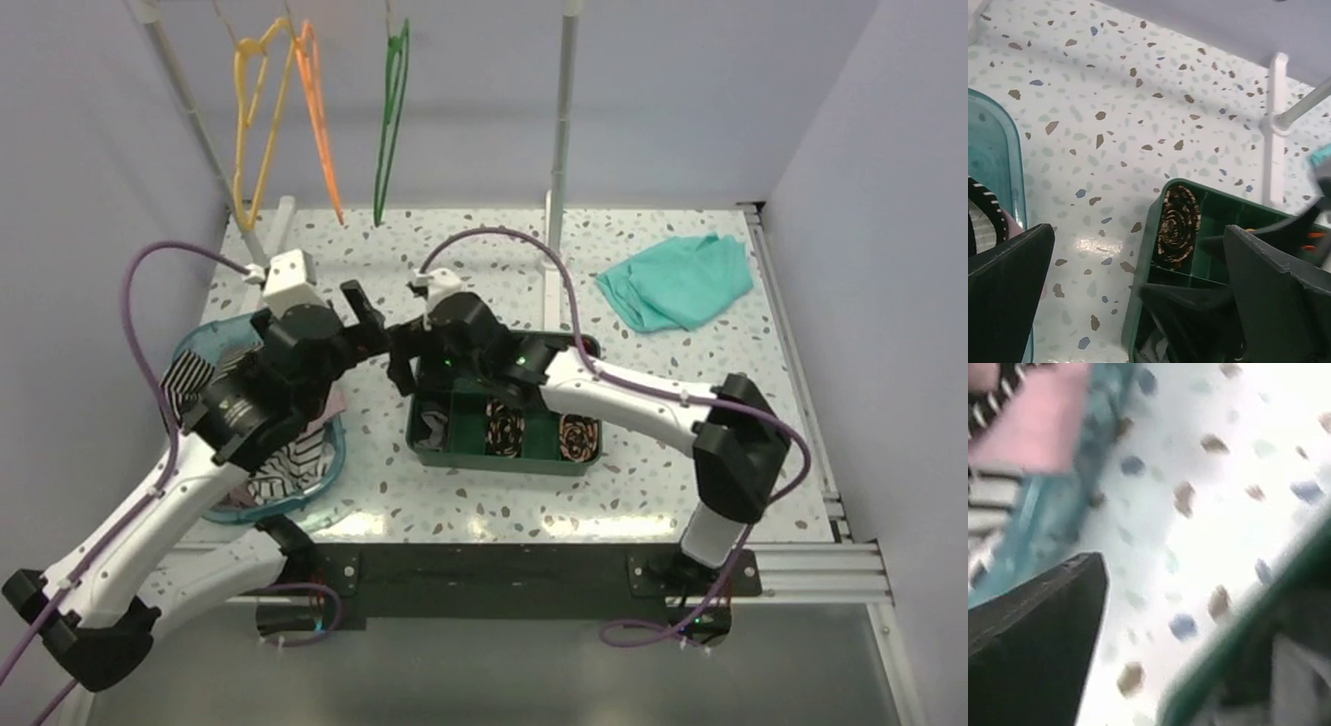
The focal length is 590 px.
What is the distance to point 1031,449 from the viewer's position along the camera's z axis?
273 mm

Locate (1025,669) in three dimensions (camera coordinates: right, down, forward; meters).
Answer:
(-0.021, 0.022, 0.111)

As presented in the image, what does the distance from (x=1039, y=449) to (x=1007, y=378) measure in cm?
5.9

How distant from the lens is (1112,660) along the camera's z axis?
0.36 metres

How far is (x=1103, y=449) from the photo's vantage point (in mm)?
369

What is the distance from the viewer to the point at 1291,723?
0.795 feet

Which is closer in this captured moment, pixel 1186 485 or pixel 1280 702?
pixel 1280 702

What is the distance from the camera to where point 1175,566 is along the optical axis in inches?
13.60

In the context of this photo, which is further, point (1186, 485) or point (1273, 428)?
point (1186, 485)

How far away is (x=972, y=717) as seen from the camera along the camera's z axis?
95 millimetres

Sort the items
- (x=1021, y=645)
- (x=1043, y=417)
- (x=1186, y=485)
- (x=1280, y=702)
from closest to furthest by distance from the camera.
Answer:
(x=1021, y=645) → (x=1280, y=702) → (x=1043, y=417) → (x=1186, y=485)

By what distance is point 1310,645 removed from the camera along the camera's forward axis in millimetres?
235

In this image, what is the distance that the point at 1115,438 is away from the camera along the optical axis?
1.203ft

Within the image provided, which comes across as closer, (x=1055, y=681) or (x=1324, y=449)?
(x=1055, y=681)

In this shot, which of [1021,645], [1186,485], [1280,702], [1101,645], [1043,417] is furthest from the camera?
[1101,645]

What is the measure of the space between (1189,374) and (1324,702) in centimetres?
20.1

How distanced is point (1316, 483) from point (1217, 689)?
4.78 inches

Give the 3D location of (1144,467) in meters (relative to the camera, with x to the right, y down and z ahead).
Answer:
(-0.002, -0.046, 0.356)

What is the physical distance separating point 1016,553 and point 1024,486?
33 millimetres

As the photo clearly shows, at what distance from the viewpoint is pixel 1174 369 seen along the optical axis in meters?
0.35

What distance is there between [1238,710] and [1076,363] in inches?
6.54

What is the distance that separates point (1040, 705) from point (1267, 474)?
0.23m

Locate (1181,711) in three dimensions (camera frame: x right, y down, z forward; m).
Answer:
(0.014, 0.070, 0.256)
